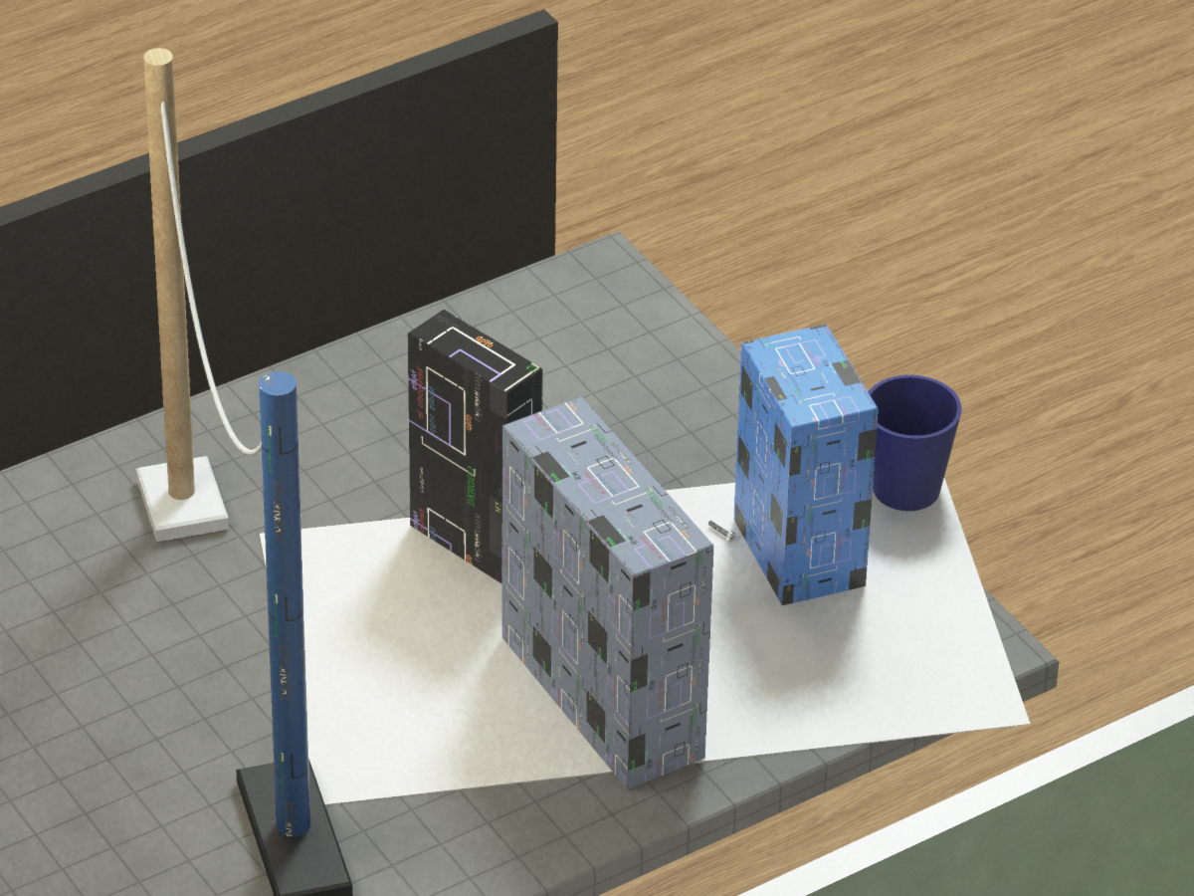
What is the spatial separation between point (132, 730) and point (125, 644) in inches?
3.40

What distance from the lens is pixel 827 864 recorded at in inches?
109.76

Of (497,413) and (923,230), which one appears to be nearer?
(497,413)

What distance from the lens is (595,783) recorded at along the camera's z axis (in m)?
3.334

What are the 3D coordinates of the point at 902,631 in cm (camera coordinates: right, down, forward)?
(21.6, 12.9, 345.1)

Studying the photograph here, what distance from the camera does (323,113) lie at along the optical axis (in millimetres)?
3696

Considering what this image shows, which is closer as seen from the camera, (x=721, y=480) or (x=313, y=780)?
(x=313, y=780)

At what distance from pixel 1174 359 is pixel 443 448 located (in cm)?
167.6

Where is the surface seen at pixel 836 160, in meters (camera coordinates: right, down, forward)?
(0.255, -0.305, 5.212)

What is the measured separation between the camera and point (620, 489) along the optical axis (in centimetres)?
326.2

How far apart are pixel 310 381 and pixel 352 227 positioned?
18.2cm

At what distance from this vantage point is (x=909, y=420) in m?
3.559

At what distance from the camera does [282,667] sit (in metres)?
3.169

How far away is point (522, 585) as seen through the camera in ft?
11.066

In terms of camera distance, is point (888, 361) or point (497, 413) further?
point (888, 361)

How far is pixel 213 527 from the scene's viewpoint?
3515mm

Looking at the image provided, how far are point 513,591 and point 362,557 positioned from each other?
15.7cm

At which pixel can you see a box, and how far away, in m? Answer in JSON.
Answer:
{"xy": [606, 591], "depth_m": 3.246}
